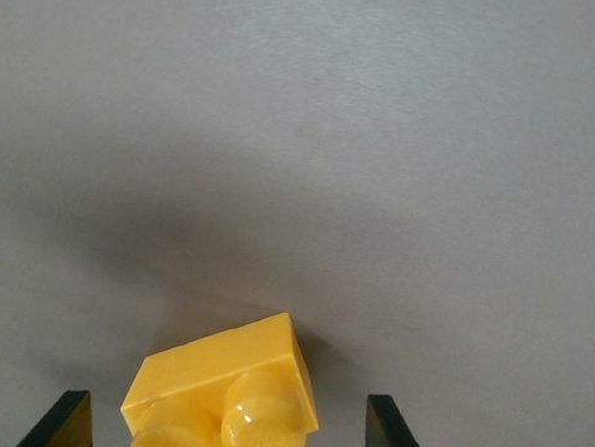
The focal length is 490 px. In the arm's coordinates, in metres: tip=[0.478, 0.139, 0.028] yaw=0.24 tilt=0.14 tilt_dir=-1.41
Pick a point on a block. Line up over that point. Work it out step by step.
Block: pixel (229, 393)
Going straight down, the gripper lands at: (230, 406)
Error right in the image ≈ 0.001 m
Error up in the image ≈ 0.014 m
Image right, in the arm's axes = (cos(yaw), sin(yaw)) = (cos(0.24), sin(0.24)) = (0.971, 0.238)
Image up, in the arm's axes = (-sin(yaw), cos(yaw)) = (-0.238, 0.971)
Move = error right · image right + error up · image up = 0.001 · (0.971, 0.238) + 0.014 · (-0.238, 0.971) = (-0.002, 0.014) m
Target = tip + move = (0.478, 0.139) + (-0.002, 0.014) = (0.476, 0.153) m
Distance to move = √((-0.002)² + 0.014²) = 0.014 m
Lined up to begin with (within 0.02 m)? 0.014 < 0.02, so yes
